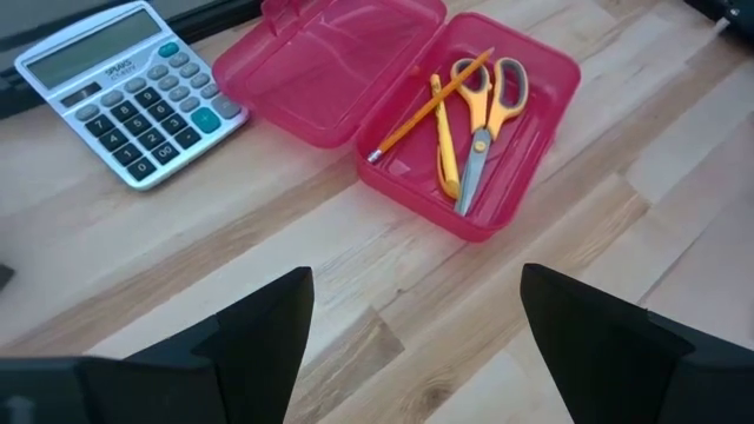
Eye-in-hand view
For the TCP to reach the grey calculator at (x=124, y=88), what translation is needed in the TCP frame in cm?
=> For the tool tip to get to the grey calculator at (x=124, y=88), move it 22.8 cm left, 4.7 cm up and 23.9 cm forward.
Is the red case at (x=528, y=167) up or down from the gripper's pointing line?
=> In the gripper's frame, pointing straight at the red case at (x=528, y=167) requires the gripper to move down.
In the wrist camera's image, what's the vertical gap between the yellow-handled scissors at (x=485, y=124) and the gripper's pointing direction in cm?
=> In the gripper frame, the vertical correction needed to align with the yellow-handled scissors at (x=485, y=124) is 1.4 cm up.
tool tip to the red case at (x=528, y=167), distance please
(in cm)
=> The gap between the jaw tips and the red case at (x=528, y=167) is about 27.6 cm.
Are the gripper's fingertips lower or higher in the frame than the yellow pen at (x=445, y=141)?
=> The gripper's fingertips are lower in the frame.
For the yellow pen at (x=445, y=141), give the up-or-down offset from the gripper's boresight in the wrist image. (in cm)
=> In the gripper's own frame, the yellow pen at (x=445, y=141)'s up/down displacement from the approach line is 0.2 cm up.
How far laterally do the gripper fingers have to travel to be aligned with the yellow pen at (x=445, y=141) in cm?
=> Lining my fingers up with the yellow pen at (x=445, y=141) takes a sideways move of 4.6 cm right.
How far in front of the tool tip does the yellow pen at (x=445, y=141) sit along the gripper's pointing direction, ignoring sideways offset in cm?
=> Looking down the gripper's axis, the fingertips are behind the yellow pen at (x=445, y=141) by 24.1 cm.
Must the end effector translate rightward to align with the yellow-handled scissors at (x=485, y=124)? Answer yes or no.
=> Yes
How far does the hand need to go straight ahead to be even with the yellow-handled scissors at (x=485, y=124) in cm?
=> Looking down the gripper's axis, the fingertips are behind the yellow-handled scissors at (x=485, y=124) by 27.1 cm.
